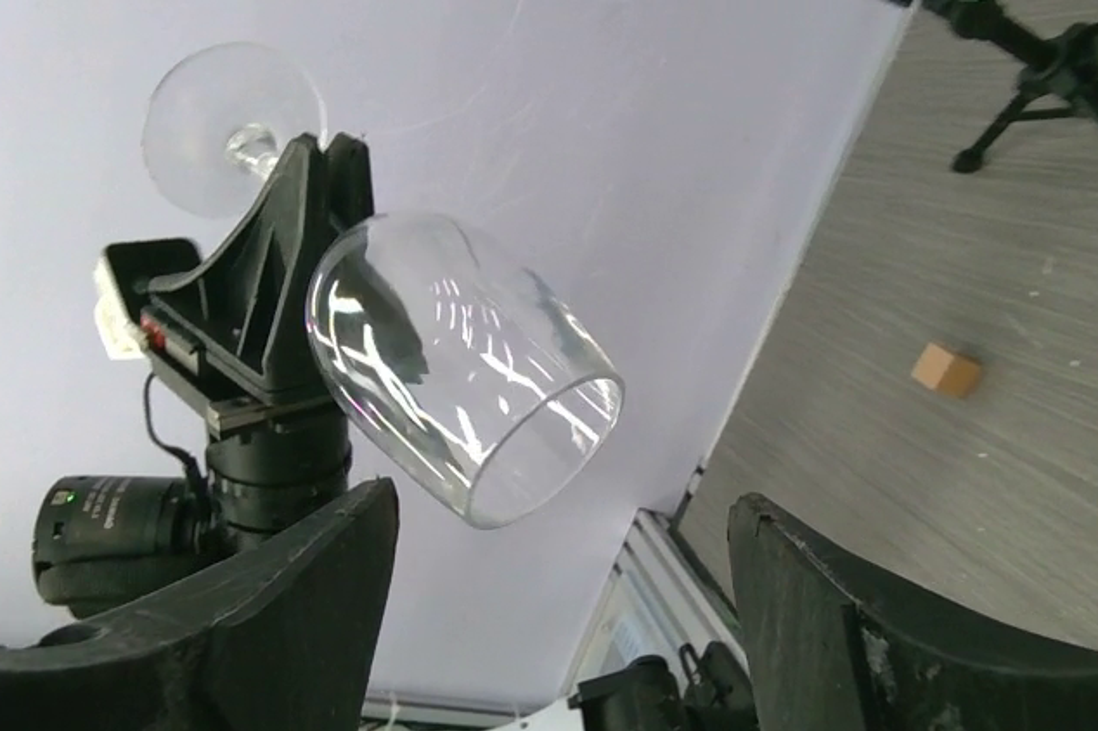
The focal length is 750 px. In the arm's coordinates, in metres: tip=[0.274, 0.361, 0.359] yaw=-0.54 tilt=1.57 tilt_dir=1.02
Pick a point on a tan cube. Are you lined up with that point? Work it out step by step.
Tan cube: at (949, 373)
Spot straight below the gripper: right of the image
Gap right in the image ~ -0.085 m
Gap up in the image ~ 0.239 m
Image right, in the arm's axes = (cos(yaw), sin(yaw)) = (cos(-0.54), sin(-0.54)) = (0.858, -0.514)
Image up, in the arm's axes = (-sin(yaw), cos(yaw)) = (0.514, 0.858)
Move = gap right * image right + gap up * image up = -0.085 * (0.858, -0.514) + 0.239 * (0.514, 0.858) = (0.050, 0.249) m
Goal = tip + move = (0.274, 0.361) + (0.050, 0.249) = (0.324, 0.610) m
Length of the move = sqrt(0.050**2 + 0.249**2) = 0.254 m
Lined up (within 0.02 m)? 0.254 >= 0.02, so no
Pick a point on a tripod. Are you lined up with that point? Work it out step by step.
Tripod: at (1086, 64)
Spot straight below the gripper: right of the image
Gap right in the image ~ 0.075 m, after correcting for the viewing angle (in raw pixels, the point is left of the landing spot)
Gap up in the image ~ 0.298 m
Image right, in the arm's axes = (cos(yaw), sin(yaw)) = (cos(-0.54), sin(-0.54)) = (0.858, -0.514)
Image up, in the arm's axes = (-sin(yaw), cos(yaw)) = (0.514, 0.858)
Move = gap right * image right + gap up * image up = 0.075 * (0.858, -0.514) + 0.298 * (0.514, 0.858) = (0.218, 0.217) m
Goal = tip + move = (0.274, 0.361) + (0.218, 0.217) = (0.492, 0.578) m
Length of the move = sqrt(0.218**2 + 0.217**2) = 0.308 m
Lined up (within 0.02 m)? 0.308 >= 0.02, so no
